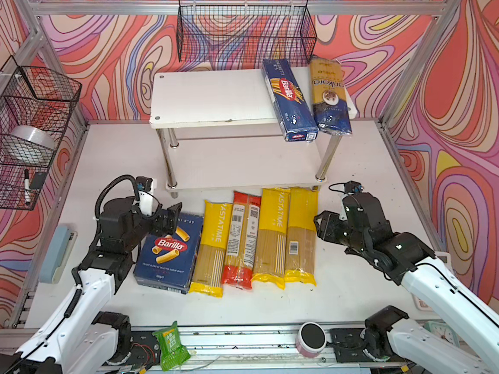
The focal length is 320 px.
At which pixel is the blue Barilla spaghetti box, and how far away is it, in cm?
(295, 115), 75.0 cm
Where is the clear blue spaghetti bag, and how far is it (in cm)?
(331, 108), 73.7 cm
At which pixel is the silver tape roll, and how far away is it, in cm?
(30, 144), 70.7 cm
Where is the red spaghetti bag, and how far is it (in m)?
(238, 267), 0.841 m
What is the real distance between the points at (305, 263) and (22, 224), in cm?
79.2
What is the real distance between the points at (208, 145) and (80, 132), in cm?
54.5
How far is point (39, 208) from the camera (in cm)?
98.5
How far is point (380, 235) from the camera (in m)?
0.60
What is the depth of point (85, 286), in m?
0.55
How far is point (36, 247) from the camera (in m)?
0.96
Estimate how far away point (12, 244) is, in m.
0.86
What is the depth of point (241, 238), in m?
0.90
